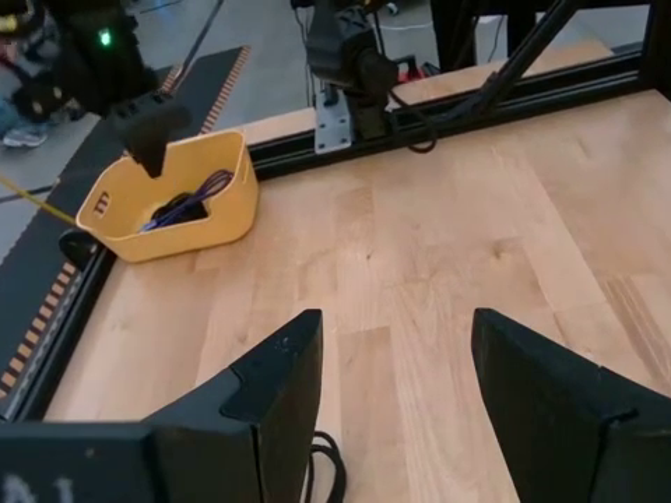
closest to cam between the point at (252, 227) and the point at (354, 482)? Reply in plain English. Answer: The point at (354, 482) is closer.
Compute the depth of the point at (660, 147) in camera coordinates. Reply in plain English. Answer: Roughly 475 millimeters from the viewpoint.
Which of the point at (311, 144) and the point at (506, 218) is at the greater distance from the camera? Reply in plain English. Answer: the point at (311, 144)
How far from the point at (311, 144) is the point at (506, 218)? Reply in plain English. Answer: Estimated: 304 millimeters.
